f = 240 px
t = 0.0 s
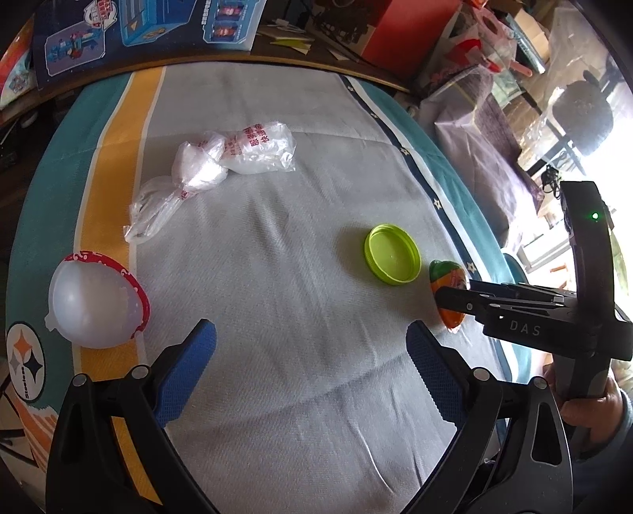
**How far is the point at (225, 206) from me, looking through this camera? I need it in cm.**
17.4

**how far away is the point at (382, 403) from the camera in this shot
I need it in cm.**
14.4

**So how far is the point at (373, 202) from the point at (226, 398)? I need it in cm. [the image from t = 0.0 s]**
20.9

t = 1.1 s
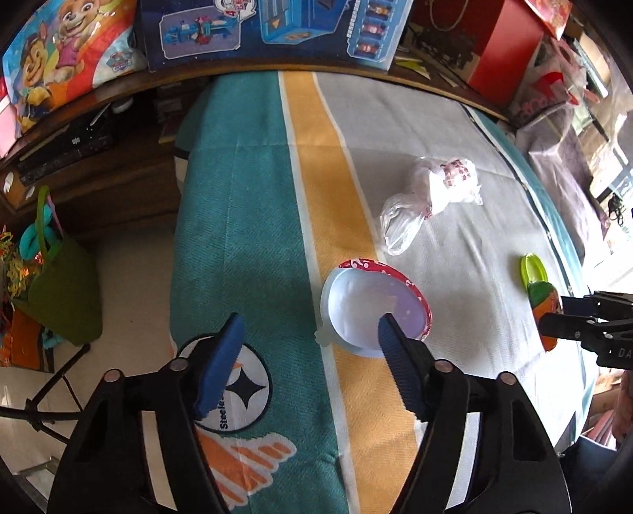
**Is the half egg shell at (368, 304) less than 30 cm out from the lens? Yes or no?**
Yes

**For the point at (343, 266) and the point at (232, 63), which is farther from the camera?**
point at (232, 63)

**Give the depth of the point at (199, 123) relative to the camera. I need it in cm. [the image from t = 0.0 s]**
20.7

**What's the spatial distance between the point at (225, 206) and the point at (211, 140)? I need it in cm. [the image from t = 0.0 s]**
5.4

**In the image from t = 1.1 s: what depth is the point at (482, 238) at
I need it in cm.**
19.9

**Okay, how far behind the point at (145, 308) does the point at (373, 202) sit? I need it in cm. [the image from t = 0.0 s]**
12.2

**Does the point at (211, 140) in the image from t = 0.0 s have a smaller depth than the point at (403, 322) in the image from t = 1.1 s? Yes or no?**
No

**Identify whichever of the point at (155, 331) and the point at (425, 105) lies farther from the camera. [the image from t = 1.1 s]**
point at (155, 331)

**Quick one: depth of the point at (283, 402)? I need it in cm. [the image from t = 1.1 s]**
11.8

